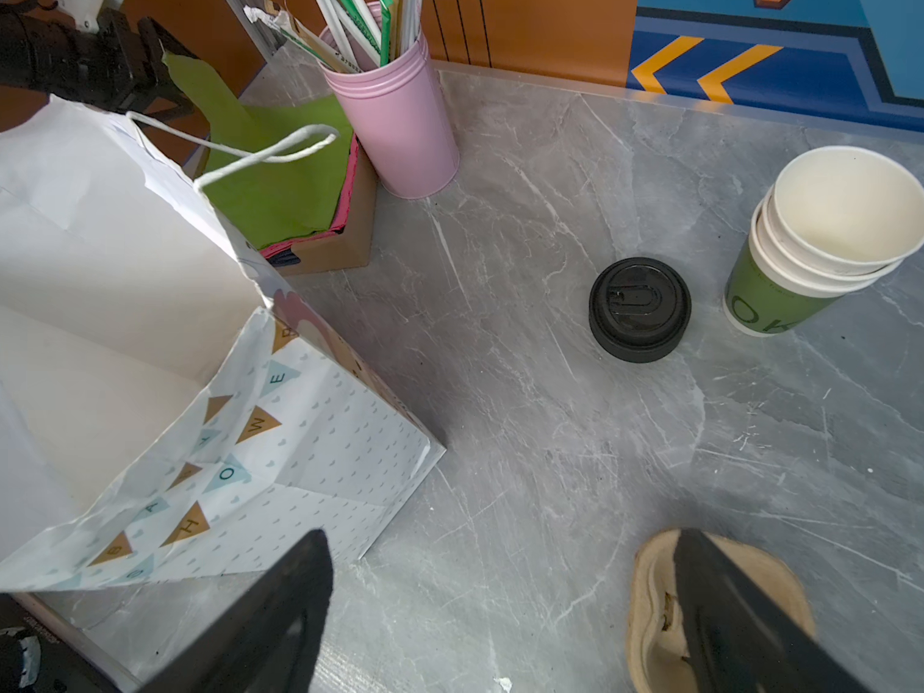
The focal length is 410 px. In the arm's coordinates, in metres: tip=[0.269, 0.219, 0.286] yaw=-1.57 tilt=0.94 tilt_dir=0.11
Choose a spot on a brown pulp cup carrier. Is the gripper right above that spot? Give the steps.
Brown pulp cup carrier: at (645, 594)
Spot straight below the gripper: (550, 537)
Error right in the image ≈ 0.062 m
Error up in the image ≈ -0.032 m
Image right, in the arm's axes = (cos(yaw), sin(yaw)) = (cos(-1.57), sin(-1.57)) = (0.001, -1.000)
Image up, in the arm's axes = (-sin(yaw), cos(yaw)) = (1.000, 0.001)
Move = error right × image right + error up × image up = 0.062 × (0.001, -1.000) + (-0.032) × (1.000, 0.001) = (-0.032, -0.062) m
New position = tip + move = (0.269, 0.219) + (-0.032, -0.062) = (0.237, 0.157) m
Length of the move = √((-0.032)² + (-0.062)²) = 0.070 m
Lined up (within 0.02 m)? 0.070 ≥ 0.02, so no
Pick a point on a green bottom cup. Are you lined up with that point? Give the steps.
Green bottom cup: at (772, 293)
Spot straight below the gripper: (550, 537)
Error right in the image ≈ 0.181 m
Error up in the image ≈ 0.152 m
Image right, in the arm's axes = (cos(yaw), sin(yaw)) = (cos(-1.57), sin(-1.57)) = (0.001, -1.000)
Image up, in the arm's axes = (-sin(yaw), cos(yaw)) = (1.000, 0.001)
Move = error right × image right + error up × image up = 0.181 × (0.001, -1.000) + 0.152 × (1.000, 0.001) = (0.152, -0.181) m
New position = tip + move = (0.269, 0.219) + (0.152, -0.181) = (0.421, 0.038) m
Length of the move = √(0.152² + (-0.181)²) = 0.236 m
Lined up (within 0.02 m)? 0.236 ≥ 0.02, so no
